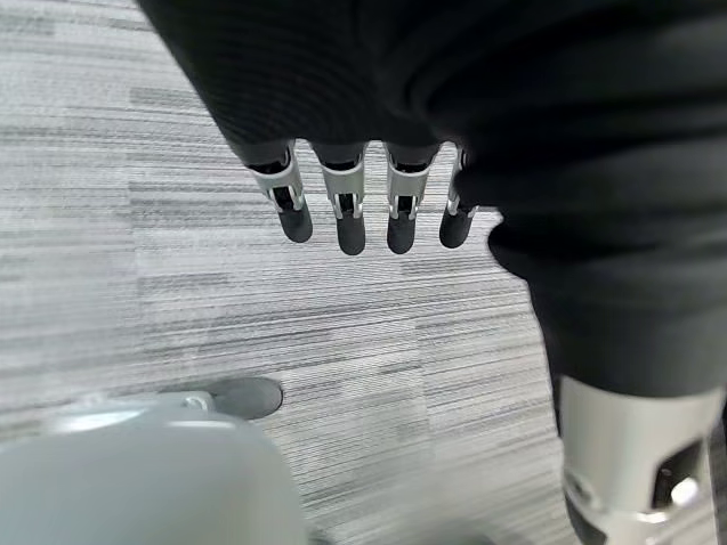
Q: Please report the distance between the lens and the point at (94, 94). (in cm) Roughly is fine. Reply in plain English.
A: Around 51 cm.
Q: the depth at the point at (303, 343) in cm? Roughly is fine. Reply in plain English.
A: The point at (303, 343) sits about 54 cm away.
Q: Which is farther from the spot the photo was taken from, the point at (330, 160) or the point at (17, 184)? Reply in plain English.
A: Farther: the point at (17, 184)
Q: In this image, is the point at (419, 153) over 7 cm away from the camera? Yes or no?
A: yes
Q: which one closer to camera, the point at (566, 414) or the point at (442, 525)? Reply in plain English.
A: That would be the point at (566, 414).
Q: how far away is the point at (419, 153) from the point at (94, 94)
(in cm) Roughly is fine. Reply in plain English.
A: Approximately 59 cm.
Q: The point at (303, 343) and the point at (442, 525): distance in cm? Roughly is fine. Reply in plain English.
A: About 38 cm apart.
